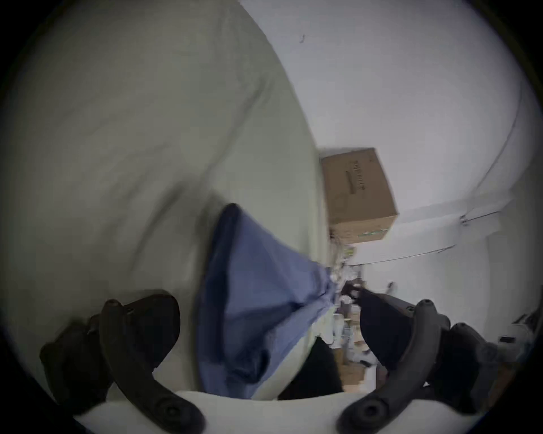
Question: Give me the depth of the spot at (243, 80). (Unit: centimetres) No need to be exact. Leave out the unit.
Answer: 16

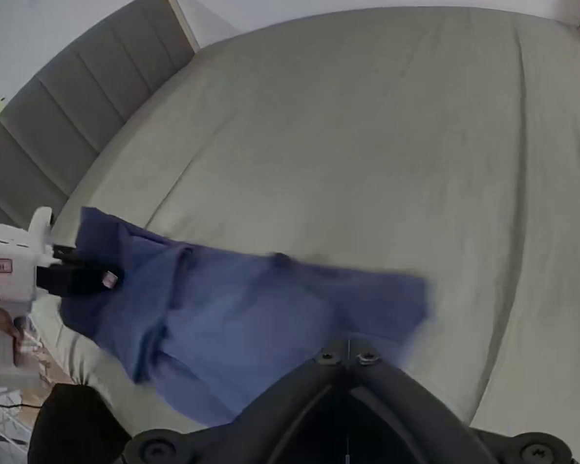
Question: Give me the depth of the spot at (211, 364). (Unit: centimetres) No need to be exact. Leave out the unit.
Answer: 22

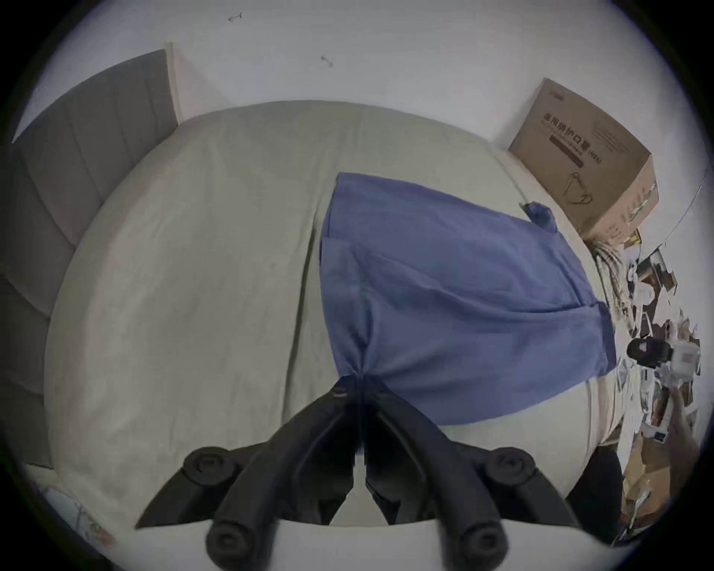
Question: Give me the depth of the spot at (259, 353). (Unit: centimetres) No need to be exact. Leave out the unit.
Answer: 17

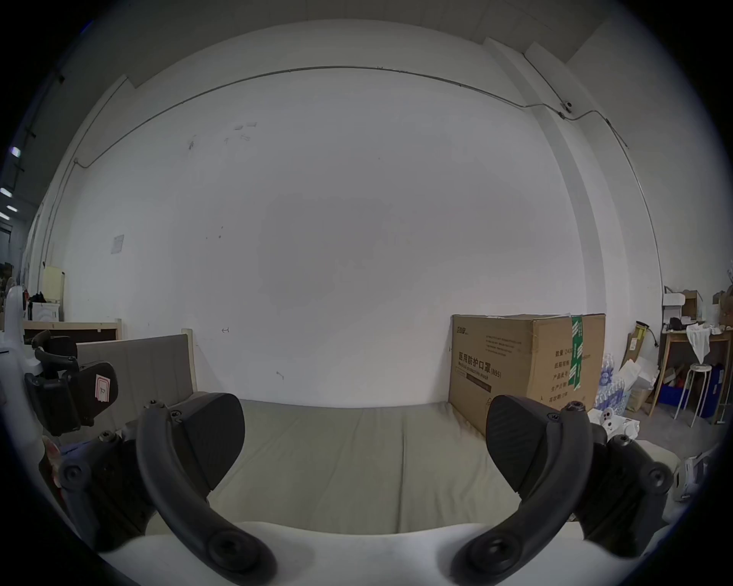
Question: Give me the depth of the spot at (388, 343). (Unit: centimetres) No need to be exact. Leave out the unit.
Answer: 108

